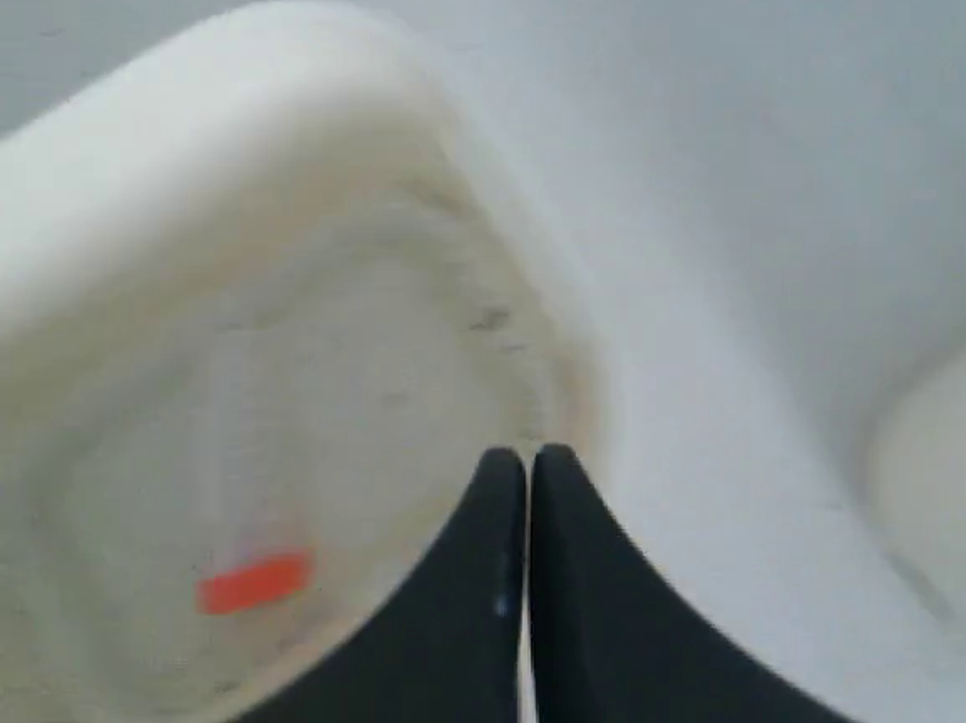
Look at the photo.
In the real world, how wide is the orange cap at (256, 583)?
The orange cap at (256, 583): about 1.5 cm.

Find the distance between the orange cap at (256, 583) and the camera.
Estimated at 32.6 cm.

